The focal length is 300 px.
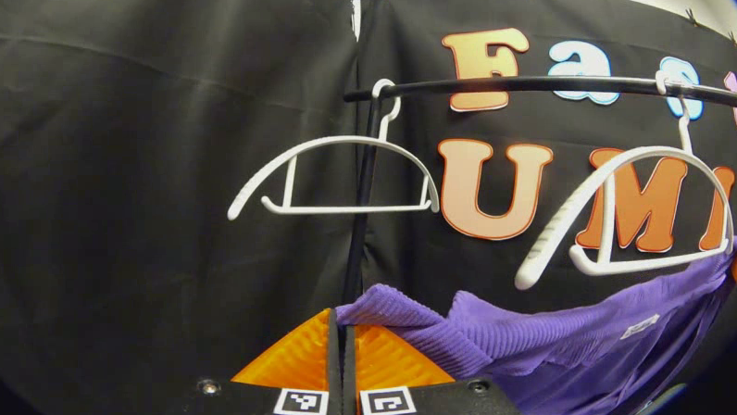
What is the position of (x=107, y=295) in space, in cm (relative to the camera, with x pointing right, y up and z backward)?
(-33.5, -15.2, -26.1)

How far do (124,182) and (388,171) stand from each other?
2.386ft

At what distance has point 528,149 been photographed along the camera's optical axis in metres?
0.716

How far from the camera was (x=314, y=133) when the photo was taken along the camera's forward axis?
709mm

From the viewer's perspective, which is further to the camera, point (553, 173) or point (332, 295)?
point (332, 295)

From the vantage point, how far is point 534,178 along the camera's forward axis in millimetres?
716

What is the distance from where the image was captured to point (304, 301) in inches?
27.76

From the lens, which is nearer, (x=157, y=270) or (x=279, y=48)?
(x=157, y=270)

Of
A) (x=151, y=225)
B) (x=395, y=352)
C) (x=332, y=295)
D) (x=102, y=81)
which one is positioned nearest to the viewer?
(x=395, y=352)

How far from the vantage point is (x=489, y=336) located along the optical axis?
0.438 feet

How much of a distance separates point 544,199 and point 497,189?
14.3 centimetres

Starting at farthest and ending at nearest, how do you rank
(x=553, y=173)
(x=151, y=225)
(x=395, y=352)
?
(x=553, y=173) → (x=151, y=225) → (x=395, y=352)

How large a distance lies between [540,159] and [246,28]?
79.9 cm

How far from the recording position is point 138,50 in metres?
0.253

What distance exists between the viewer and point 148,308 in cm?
32.2

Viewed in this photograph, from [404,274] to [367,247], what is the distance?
156 mm

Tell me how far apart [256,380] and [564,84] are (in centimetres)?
34.5

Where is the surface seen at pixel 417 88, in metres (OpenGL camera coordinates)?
(0.062, 0.162, -0.329)

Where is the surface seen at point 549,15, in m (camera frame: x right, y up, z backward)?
(0.663, 0.714, -0.669)

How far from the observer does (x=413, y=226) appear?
2.959 ft

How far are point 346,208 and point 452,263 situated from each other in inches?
24.71

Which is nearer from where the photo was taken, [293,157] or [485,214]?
[293,157]

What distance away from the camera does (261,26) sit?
47.7 centimetres
